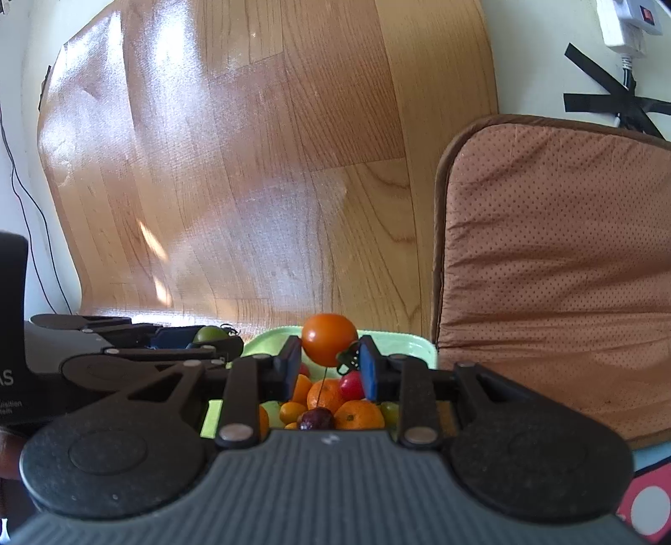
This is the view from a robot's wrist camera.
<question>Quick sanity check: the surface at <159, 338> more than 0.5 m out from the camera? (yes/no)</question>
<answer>no</answer>
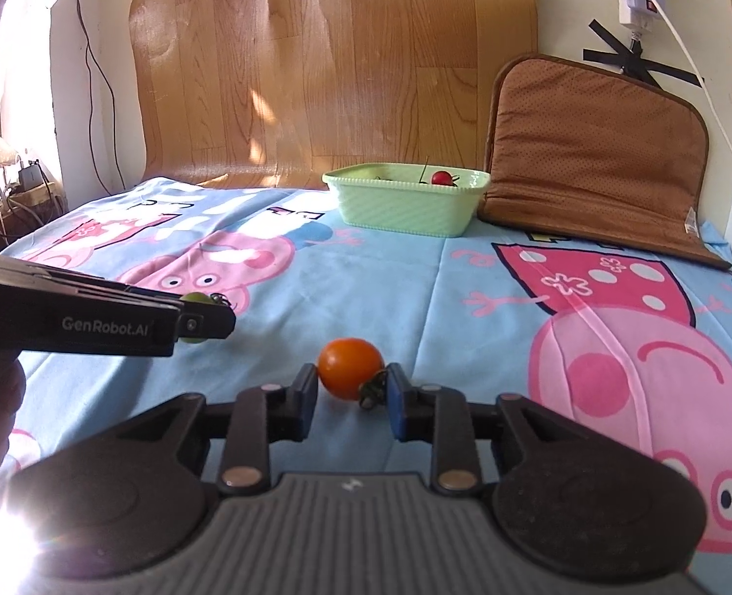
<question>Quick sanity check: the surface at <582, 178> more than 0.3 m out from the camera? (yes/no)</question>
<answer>yes</answer>
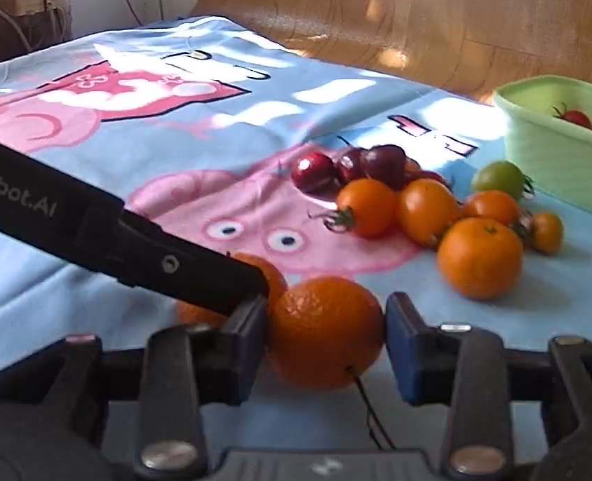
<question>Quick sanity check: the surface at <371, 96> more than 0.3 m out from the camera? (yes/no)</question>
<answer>yes</answer>
